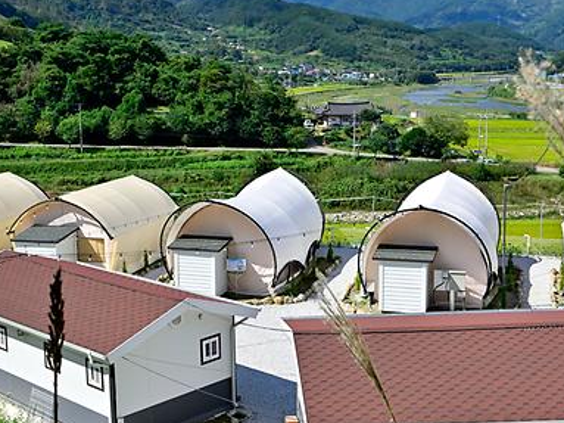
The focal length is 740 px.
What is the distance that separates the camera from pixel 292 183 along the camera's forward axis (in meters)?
22.1

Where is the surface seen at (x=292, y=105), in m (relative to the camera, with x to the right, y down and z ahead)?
(0.76, -7.93, 55.63)

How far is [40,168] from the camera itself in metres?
40.3

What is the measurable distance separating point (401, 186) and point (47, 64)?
1166 inches

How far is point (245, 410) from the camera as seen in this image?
1269 centimetres

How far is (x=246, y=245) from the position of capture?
64.0 feet

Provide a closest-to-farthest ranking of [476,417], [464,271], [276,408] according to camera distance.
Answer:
[476,417] → [276,408] → [464,271]

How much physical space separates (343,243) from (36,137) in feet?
99.5

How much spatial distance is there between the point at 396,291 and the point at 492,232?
4.07m

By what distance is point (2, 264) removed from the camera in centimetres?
1443

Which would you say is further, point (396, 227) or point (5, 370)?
point (396, 227)

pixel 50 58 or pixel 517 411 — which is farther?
pixel 50 58

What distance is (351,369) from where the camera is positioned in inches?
387

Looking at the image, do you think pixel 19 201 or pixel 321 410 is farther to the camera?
pixel 19 201

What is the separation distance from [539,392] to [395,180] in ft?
93.4

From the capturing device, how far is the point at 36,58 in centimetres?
5656

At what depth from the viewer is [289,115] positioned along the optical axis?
5287 centimetres

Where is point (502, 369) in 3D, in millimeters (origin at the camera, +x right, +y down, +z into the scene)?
(2906, 2075, 9849)

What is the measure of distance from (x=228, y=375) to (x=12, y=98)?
4401 centimetres

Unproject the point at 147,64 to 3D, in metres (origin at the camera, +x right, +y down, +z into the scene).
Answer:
(-10.21, -11.21, 56.37)

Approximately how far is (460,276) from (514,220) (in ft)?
47.3

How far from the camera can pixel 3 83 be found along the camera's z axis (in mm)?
51906

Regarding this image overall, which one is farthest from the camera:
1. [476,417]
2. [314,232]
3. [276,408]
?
[314,232]
